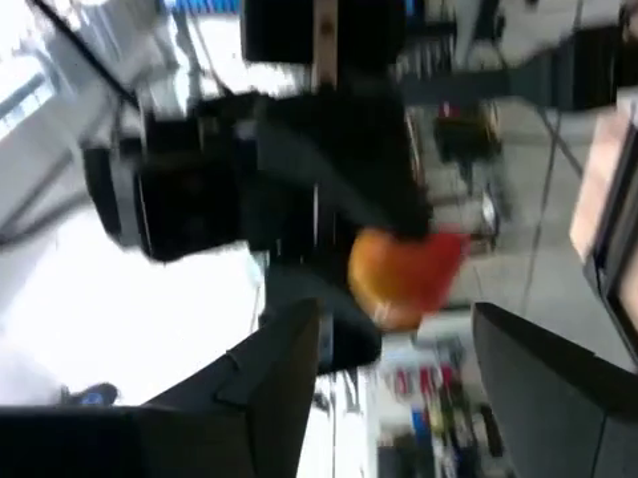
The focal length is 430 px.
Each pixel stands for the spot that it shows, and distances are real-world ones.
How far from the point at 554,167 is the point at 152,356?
3241 mm

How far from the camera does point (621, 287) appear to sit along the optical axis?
2.015ft

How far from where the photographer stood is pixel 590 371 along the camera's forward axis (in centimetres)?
6.5

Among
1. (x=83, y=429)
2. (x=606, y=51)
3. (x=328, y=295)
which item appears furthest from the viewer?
(x=606, y=51)

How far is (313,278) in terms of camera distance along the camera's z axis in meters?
0.17

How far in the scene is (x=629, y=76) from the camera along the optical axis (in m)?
0.41

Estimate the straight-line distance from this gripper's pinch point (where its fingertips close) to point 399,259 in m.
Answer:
0.02

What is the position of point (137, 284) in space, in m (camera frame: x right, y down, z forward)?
(-1.307, 0.334, 3.236)

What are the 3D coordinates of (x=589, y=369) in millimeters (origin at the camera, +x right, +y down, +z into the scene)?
(44, 21, 65)

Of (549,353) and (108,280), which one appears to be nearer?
(549,353)

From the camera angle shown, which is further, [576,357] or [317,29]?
[317,29]

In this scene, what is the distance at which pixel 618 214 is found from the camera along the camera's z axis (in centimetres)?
58.1

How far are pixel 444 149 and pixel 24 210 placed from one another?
3.65 metres

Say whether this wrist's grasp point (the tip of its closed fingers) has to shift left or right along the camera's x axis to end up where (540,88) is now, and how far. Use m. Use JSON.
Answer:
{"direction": "right", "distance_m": 0.211}

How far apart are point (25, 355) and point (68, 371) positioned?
28.8 centimetres

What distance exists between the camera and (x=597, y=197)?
2.135 ft

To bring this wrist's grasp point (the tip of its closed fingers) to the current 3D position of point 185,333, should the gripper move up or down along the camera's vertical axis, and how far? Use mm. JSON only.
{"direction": "down", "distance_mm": 719}

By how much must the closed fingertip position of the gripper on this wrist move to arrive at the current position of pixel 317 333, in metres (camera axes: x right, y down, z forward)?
(-0.020, 0.001, -0.012)

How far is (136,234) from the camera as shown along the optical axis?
181mm

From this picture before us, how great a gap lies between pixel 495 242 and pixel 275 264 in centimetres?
450.8

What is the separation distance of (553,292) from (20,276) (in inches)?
142.50

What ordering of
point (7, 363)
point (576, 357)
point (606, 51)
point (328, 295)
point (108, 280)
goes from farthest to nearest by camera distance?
point (108, 280), point (7, 363), point (606, 51), point (328, 295), point (576, 357)

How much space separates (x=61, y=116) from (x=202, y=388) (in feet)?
11.21

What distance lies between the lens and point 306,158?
149 mm

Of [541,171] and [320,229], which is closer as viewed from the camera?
[320,229]

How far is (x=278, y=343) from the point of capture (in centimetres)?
8.0

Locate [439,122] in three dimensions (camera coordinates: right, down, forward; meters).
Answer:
(1.274, -1.228, 4.457)
